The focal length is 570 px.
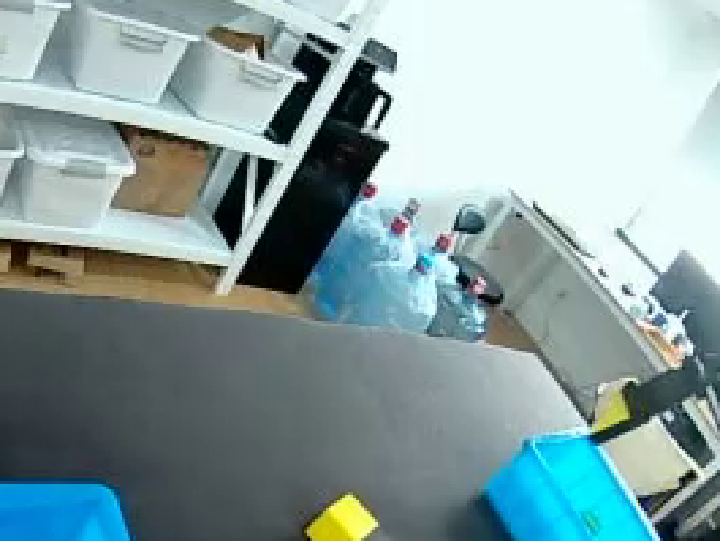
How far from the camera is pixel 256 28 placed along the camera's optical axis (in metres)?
1.84

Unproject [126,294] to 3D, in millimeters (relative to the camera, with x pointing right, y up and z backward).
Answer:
(-699, -61, -1628)

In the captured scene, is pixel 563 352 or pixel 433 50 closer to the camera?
pixel 433 50

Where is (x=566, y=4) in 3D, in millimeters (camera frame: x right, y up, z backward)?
(1122, 1378, -2569)

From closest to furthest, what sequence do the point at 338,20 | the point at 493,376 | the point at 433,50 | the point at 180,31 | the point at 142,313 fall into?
the point at 142,313, the point at 493,376, the point at 180,31, the point at 338,20, the point at 433,50

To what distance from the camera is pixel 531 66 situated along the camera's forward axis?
2.70m

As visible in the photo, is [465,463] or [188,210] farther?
[188,210]

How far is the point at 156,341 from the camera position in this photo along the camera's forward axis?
1.390ft

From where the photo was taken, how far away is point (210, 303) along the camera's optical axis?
1.85 metres

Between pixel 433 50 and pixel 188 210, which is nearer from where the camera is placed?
pixel 188 210

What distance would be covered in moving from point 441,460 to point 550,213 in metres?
2.67

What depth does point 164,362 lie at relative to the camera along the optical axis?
408mm

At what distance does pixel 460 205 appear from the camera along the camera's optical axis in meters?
3.02

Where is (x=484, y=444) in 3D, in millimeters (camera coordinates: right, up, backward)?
(144, -181, -605)

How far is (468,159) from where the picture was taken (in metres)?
2.86

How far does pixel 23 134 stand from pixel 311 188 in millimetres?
945

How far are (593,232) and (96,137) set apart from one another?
9.318 ft

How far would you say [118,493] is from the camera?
0.29 m

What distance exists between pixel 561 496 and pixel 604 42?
302.8cm

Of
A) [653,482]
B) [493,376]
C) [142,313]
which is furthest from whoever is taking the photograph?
[653,482]

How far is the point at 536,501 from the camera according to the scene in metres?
0.48

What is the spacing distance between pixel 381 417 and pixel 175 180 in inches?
55.55

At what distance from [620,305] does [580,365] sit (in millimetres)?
795
